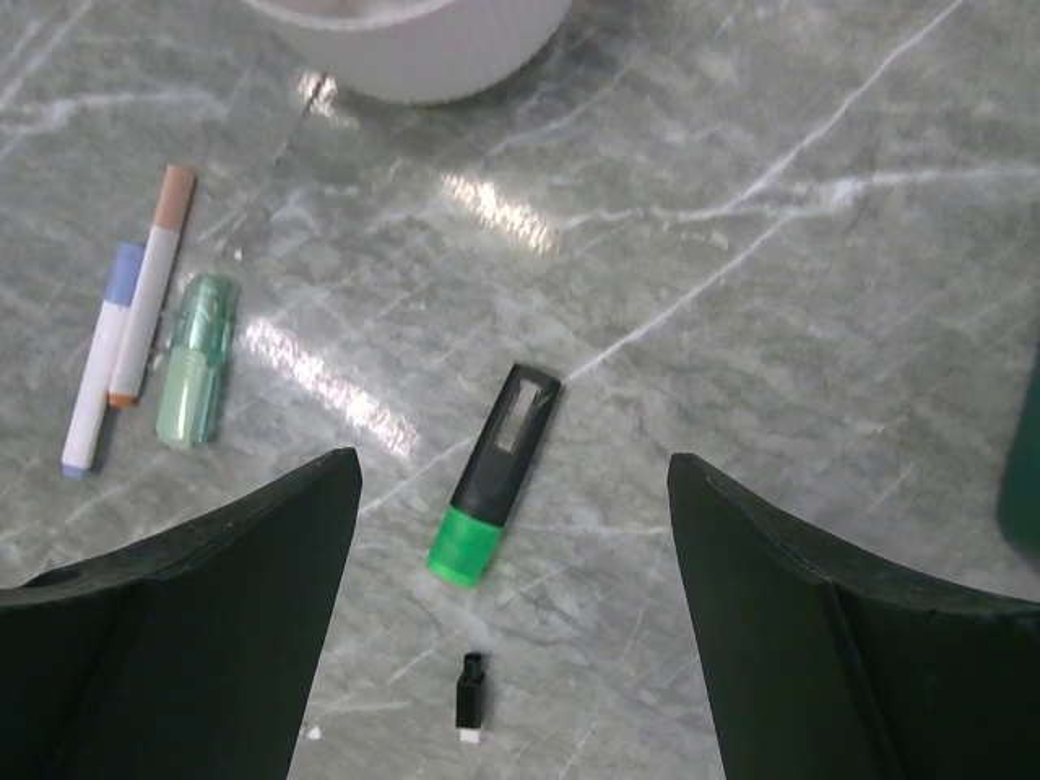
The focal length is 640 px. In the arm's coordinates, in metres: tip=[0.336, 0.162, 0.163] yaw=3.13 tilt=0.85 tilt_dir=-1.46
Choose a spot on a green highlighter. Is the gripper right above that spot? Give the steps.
Green highlighter: pixel (485, 494)
Spot straight below the gripper: (568, 415)
Error right in the picture ≈ -0.037 m
Error up in the picture ≈ -0.035 m
Picture right, in the arm's axes = (cos(yaw), sin(yaw)) = (cos(3.13), sin(3.13)) = (-1.000, 0.012)
Picture up, in the arm's axes = (-sin(yaw), cos(yaw)) = (-0.012, -1.000)
Move = error right × picture right + error up × picture up = -0.037 × (-1.000, 0.012) + (-0.035) × (-0.012, -1.000) = (0.037, 0.035) m
Target = tip + move = (0.336, 0.162) + (0.037, 0.035) = (0.373, 0.197) m
Distance to move = √(0.037² + 0.035²) = 0.051 m
Lined up (within 0.02 m)? 0.051 ≥ 0.02, so no
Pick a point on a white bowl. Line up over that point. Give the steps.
White bowl: pixel (416, 49)
Spot straight below the gripper: (568, 415)
Error right in the picture ≈ -0.047 m
Error up in the picture ≈ 0.133 m
Picture right, in the arm's axes = (cos(yaw), sin(yaw)) = (cos(3.13), sin(3.13)) = (-1.000, 0.012)
Picture up, in the arm's axes = (-sin(yaw), cos(yaw)) = (-0.012, -1.000)
Move = error right × picture right + error up × picture up = -0.047 × (-1.000, 0.012) + 0.133 × (-0.012, -1.000) = (0.045, -0.134) m
Target = tip + move = (0.336, 0.162) + (0.045, -0.134) = (0.381, 0.028) m
Distance to move = √(0.045² + (-0.134)²) = 0.141 m
Already lined up (within 0.02 m)? 0.141 ≥ 0.02, so no
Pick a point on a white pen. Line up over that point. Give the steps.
White pen: pixel (82, 442)
Spot straight below the gripper: (568, 415)
Error right in the picture ≈ -0.244 m
Error up in the picture ≈ -0.016 m
Picture right, in the arm's axes = (cos(yaw), sin(yaw)) = (cos(3.13), sin(3.13)) = (-1.000, 0.012)
Picture up, in the arm's axes = (-sin(yaw), cos(yaw)) = (-0.012, -1.000)
Move = error right × picture right + error up × picture up = -0.244 × (-1.000, 0.012) + (-0.016) × (-0.012, -1.000) = (0.244, 0.013) m
Target = tip + move = (0.336, 0.162) + (0.244, 0.013) = (0.580, 0.175) m
Distance to move = √(0.244² + 0.013²) = 0.244 m
Already lined up (within 0.02 m)? 0.244 ≥ 0.02, so no
